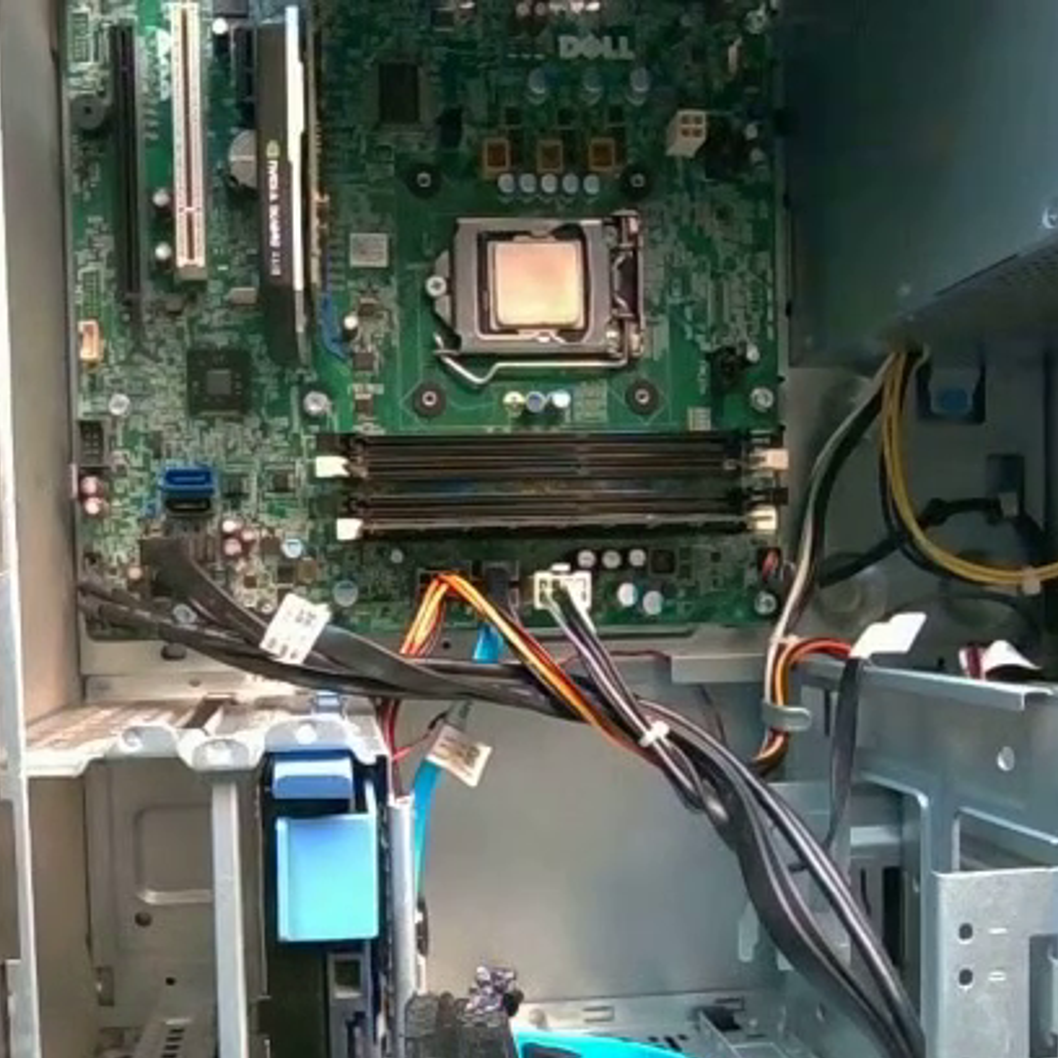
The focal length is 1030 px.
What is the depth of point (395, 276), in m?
0.353
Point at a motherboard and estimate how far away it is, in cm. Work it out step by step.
Position in the image: (426, 309)
Edge pixels: (76, 316), (779, 316)
Apparent size = 779 − 76 = 703 px
Real size ≈ 24.5 cm
Depth = focal length × real size ÷ apparent size = 1030 × 24.5 ÷ 703 = 35.9 cm
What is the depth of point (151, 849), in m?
0.367
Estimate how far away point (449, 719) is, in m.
0.319
